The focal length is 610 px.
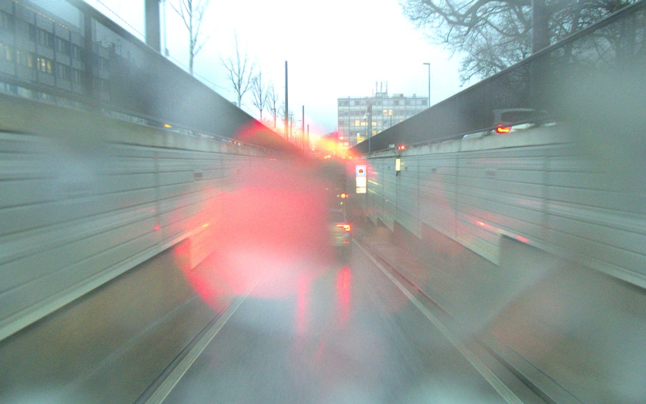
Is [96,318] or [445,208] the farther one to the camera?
[445,208]

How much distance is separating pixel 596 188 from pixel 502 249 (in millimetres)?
3528

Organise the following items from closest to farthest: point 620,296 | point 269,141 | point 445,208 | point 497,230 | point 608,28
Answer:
point 620,296
point 608,28
point 497,230
point 445,208
point 269,141

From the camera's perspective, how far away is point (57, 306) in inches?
167

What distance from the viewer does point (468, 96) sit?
12.5 metres

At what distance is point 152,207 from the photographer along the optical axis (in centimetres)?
720

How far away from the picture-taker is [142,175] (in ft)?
22.2

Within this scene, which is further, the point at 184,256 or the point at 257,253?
the point at 257,253

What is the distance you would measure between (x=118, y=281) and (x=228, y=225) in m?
6.99

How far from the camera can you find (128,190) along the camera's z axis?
631 centimetres

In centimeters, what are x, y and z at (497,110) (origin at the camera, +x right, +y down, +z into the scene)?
(304, -152, 1055)

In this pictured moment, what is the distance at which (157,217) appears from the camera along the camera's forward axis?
7.25 metres

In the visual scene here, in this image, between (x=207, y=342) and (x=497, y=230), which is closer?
(x=207, y=342)

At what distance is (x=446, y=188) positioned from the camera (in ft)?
45.6

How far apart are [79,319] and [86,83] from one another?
2.14m

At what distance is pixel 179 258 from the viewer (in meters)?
8.53

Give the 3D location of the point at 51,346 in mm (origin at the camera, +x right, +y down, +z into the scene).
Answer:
(-1945, 984, 4396)

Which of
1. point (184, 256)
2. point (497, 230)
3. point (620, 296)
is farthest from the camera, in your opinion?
point (497, 230)

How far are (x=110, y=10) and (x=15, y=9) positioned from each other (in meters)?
1.90

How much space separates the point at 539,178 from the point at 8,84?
6382 mm

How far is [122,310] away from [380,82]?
32184 mm

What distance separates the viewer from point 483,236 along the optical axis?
10.6 metres

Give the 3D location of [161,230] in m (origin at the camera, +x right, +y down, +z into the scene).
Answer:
(-2.01, 0.34, 7.61)
